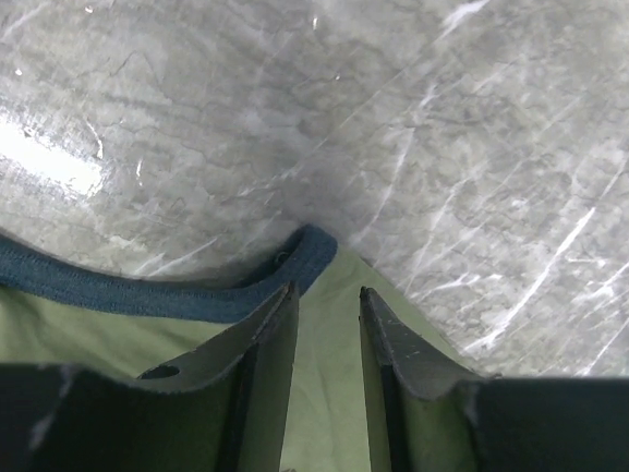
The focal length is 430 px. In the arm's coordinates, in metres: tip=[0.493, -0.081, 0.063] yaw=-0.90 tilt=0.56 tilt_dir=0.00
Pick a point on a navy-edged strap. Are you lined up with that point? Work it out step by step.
Navy-edged strap: at (27, 270)
Where the gripper would land: (295, 242)
Gap right in the picture ≈ -0.100 m
Gap up in the picture ≈ 0.005 m, ignoring height (the point only appears below the landing spot because of the viewpoint)
Picture right, in the arm's axes = (cos(yaw), sin(yaw)) = (cos(-0.90), sin(-0.90)) = (0.622, -0.783)
Picture up, in the arm's axes = (-sin(yaw), cos(yaw)) = (0.783, 0.622)
Move = gap right × picture right + gap up × picture up = -0.100 × (0.622, -0.783) + 0.005 × (0.783, 0.622) = (-0.058, 0.081) m
Goal = tip + move = (0.493, -0.081) + (-0.058, 0.081) = (0.435, 0.000) m
Length of the move = √((-0.058)² + 0.081²) = 0.100 m
Lined up (within 0.02 m)? 0.100 ≥ 0.02, so no
